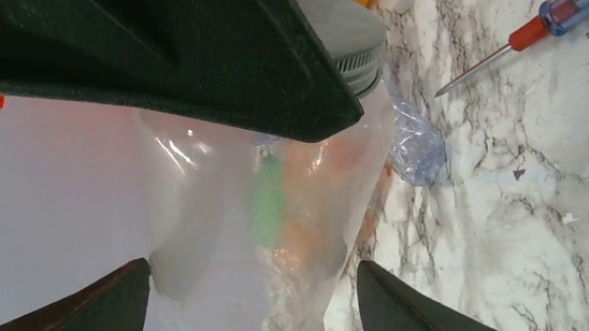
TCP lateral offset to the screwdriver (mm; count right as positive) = 181
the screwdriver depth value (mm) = 251
